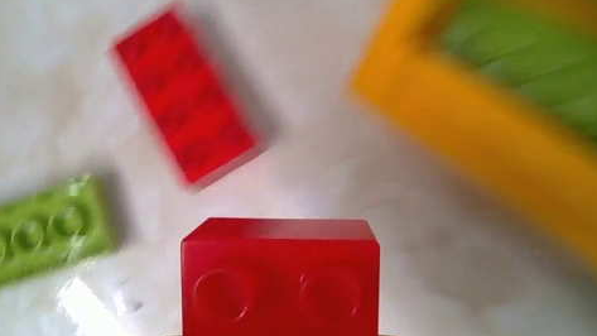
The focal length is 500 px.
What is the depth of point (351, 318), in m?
0.08
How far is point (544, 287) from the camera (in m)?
0.18
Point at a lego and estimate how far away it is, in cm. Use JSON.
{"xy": [53, 229], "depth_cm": 19.3}
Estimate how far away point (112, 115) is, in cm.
20.5
